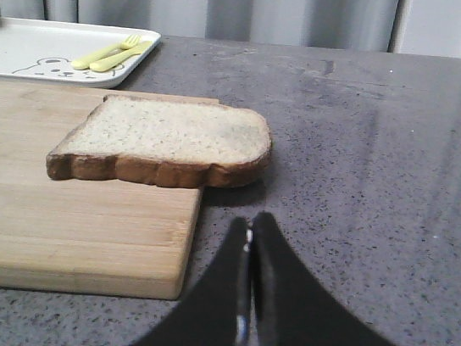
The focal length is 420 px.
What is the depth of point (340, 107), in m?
0.471
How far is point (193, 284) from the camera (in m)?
0.215
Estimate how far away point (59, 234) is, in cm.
21.7
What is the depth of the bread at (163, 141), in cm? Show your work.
Physical size ≈ 13.8 cm
Opposite edges: (66, 135), (270, 149)
Apparent size = √((270 − 66)² + (149 − 135)²) = 204 px
Depth = focal length × physical size / apparent size = 420 × 13.8 / 204 = 28.4 cm
